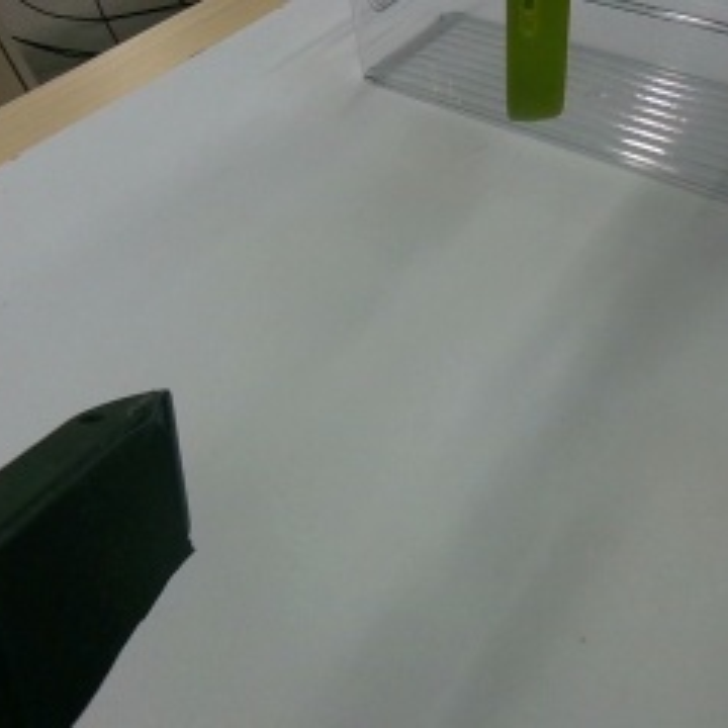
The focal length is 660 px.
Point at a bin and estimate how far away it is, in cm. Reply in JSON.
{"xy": [720, 138], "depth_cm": 32.9}
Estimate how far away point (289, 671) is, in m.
0.185
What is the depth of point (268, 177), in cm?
32.7
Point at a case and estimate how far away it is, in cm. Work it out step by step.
Location: (538, 59)
Edges: (508, 60), (565, 60)
Apparent size = 565 − 508 = 57 px
Real size ≈ 1.3 cm
Depth = focal length × real size ÷ apparent size = 660 × 1.3 ÷ 57 = 15.1 cm
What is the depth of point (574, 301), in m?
0.269
